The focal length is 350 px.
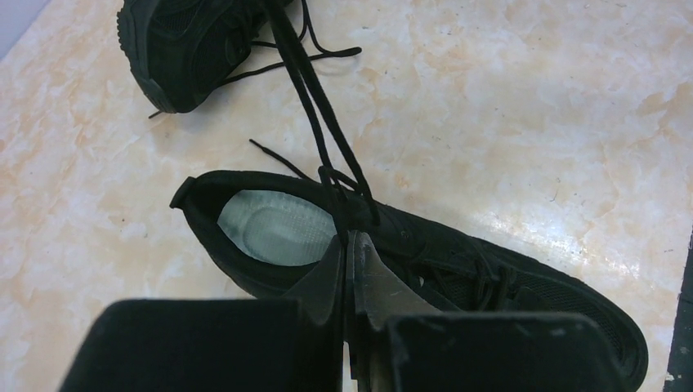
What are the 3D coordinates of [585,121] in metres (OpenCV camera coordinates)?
(0.193, -0.062, 0.290)

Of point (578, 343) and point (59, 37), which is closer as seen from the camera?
point (578, 343)

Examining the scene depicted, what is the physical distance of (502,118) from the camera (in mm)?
301

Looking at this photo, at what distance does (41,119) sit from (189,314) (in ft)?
1.560

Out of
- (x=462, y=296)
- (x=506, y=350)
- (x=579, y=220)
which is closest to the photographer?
(x=506, y=350)

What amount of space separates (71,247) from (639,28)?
21.55 inches

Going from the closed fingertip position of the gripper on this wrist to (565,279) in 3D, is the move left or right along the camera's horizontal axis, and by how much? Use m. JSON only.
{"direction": "right", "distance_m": 0.122}

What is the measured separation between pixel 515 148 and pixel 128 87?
1.275 feet

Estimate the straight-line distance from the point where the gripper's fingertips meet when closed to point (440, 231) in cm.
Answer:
6.6

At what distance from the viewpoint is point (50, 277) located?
310mm

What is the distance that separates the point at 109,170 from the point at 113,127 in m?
0.049

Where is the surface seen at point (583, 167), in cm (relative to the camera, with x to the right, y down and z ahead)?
(18.3, -2.2, 27.8)

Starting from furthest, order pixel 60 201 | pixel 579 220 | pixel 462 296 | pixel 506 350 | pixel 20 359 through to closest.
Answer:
pixel 60 201 > pixel 20 359 > pixel 579 220 > pixel 462 296 > pixel 506 350

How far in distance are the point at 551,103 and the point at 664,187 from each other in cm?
10.5

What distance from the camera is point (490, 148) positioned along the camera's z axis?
294mm

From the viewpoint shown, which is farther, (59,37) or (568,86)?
(59,37)

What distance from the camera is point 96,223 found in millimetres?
322

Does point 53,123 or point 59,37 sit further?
point 59,37

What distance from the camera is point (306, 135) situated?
32.2 cm

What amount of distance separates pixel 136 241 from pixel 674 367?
1.364ft

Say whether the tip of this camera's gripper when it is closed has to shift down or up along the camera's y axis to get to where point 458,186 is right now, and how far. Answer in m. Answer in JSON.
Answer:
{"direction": "up", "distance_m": 0.027}

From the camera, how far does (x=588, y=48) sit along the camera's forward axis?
312 millimetres

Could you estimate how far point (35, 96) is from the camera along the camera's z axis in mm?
387

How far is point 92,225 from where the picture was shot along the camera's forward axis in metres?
0.322

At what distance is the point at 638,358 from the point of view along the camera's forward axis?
0.604ft

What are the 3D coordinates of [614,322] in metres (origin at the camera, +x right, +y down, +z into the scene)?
(0.142, 0.068, 0.188)

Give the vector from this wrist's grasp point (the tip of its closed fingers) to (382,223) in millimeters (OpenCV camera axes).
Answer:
(15, -6, 27)
